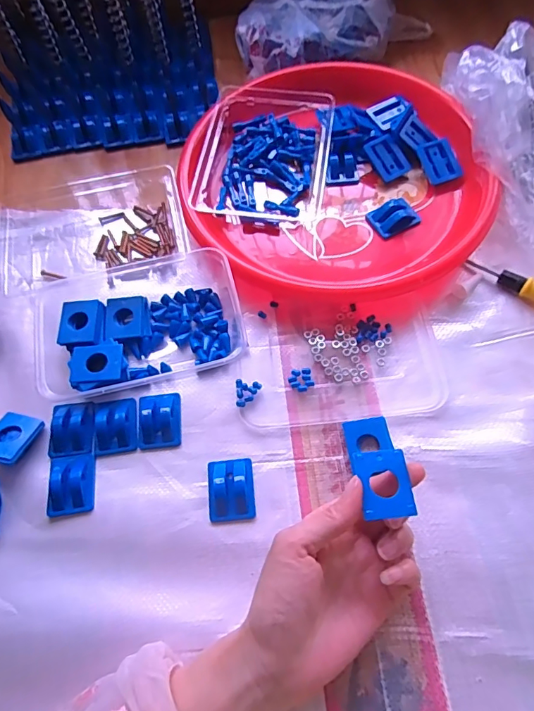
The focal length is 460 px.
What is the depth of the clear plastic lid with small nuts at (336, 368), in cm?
38.2
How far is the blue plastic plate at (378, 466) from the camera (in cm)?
27.9
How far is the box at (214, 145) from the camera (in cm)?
46.2
